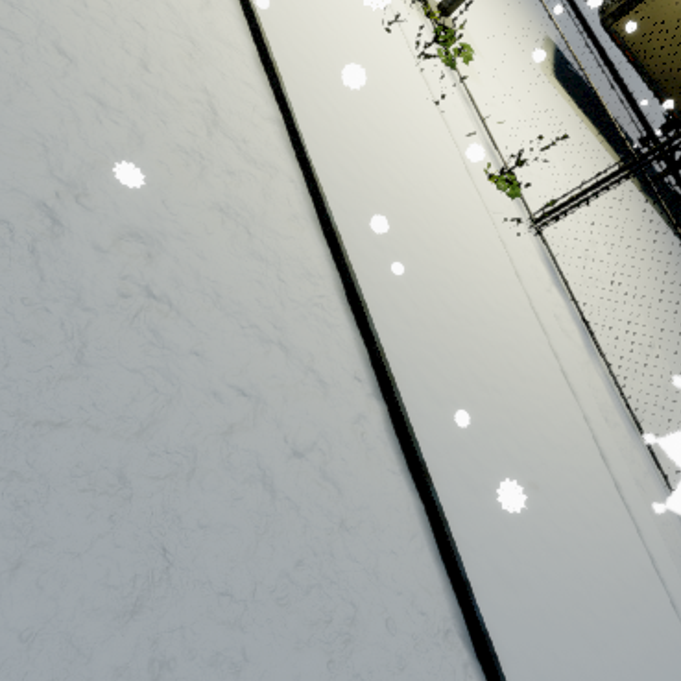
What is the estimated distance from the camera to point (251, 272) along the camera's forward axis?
3.90m

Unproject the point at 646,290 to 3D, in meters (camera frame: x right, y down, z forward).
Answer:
(5.11, -0.87, 9.69)

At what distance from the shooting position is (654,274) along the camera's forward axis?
34.0ft

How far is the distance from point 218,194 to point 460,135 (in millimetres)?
3707

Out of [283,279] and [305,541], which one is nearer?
[305,541]

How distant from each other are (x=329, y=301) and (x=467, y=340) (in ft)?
4.51

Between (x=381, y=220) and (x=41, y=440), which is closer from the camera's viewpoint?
(x=41, y=440)

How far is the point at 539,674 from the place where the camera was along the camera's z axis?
401 centimetres

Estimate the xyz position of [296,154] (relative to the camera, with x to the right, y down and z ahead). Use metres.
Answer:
(-0.36, -1.54, 4.67)

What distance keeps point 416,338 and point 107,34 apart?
122 inches

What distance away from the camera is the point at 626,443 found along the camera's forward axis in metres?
6.53

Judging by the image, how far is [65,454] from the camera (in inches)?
108

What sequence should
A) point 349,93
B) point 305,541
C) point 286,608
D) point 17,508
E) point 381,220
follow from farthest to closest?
1. point 349,93
2. point 381,220
3. point 305,541
4. point 286,608
5. point 17,508

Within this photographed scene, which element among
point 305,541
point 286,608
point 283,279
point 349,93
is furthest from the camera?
point 349,93

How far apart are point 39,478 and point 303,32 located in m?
4.46

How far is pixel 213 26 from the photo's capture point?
4630 millimetres

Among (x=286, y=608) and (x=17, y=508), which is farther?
(x=286, y=608)

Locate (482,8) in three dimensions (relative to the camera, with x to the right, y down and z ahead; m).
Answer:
(2.73, -6.39, 10.50)

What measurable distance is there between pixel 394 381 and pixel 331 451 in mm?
869

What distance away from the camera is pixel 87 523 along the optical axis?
8.94ft

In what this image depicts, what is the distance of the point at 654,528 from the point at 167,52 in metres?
5.94

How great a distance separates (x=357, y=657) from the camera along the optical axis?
11.0 ft

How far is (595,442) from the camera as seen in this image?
5736 mm
